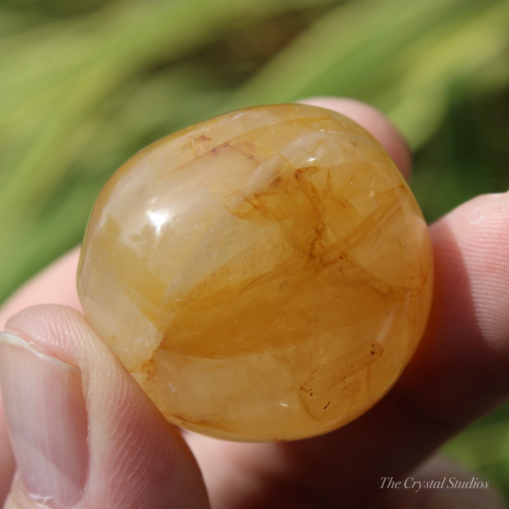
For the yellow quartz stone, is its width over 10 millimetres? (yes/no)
yes
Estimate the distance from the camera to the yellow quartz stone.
I'd say 75 millimetres.
